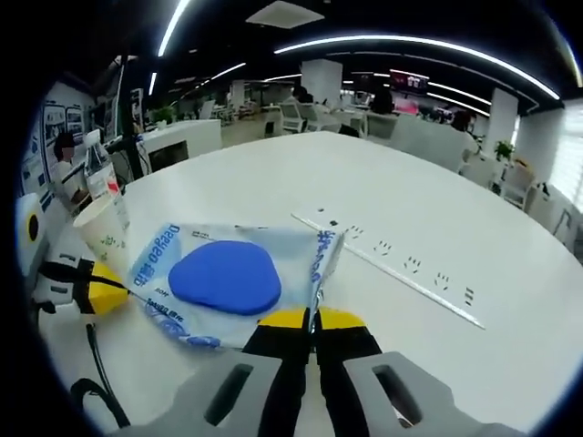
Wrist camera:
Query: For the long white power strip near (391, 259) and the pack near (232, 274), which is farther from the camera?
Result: long white power strip
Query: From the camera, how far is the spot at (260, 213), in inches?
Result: 10.6
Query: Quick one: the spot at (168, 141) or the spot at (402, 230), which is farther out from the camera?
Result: spot at (168, 141)
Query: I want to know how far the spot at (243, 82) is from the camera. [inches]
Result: 165.0
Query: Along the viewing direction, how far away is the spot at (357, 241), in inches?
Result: 9.1
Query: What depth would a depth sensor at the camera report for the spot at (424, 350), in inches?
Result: 4.6
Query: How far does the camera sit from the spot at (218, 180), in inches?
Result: 14.1
